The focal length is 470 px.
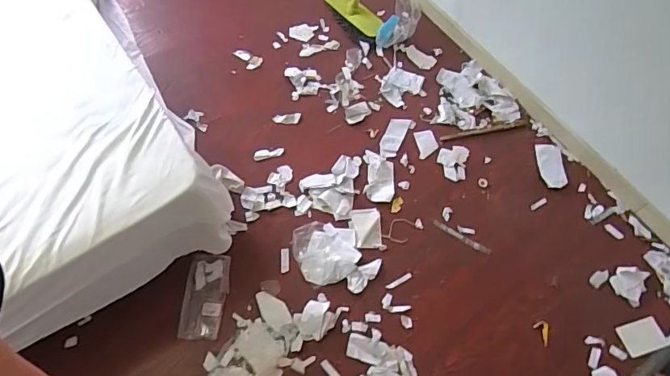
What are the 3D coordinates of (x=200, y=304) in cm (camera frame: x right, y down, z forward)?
(-43.8, 38.0, 151.7)

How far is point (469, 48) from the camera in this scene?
2086 millimetres

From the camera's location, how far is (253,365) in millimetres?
1440

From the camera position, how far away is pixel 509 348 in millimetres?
1524

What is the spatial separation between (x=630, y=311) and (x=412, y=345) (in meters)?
0.77

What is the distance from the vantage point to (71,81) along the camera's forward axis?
1.44 meters

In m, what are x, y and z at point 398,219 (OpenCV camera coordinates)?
(0.234, 0.115, 1.718)

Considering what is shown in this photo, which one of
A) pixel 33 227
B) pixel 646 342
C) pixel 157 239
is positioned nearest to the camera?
pixel 33 227

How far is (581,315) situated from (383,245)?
709 mm

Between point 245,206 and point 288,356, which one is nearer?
point 288,356

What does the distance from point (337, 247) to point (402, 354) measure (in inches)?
16.14

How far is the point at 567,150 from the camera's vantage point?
187.3cm

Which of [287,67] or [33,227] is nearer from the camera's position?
[33,227]

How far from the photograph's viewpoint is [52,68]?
149.4cm

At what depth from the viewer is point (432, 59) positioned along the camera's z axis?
2053 millimetres

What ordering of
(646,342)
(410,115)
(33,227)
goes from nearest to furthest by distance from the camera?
(33,227), (646,342), (410,115)

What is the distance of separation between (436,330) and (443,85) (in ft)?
3.42

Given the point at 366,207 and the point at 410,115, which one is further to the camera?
the point at 410,115

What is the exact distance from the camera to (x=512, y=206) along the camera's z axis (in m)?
1.78

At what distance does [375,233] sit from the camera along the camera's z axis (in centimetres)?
167.4

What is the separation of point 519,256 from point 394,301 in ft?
1.64

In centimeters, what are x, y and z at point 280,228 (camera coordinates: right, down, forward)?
(-19.4, 14.5, 166.0)

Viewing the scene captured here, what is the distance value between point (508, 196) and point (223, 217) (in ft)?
3.55
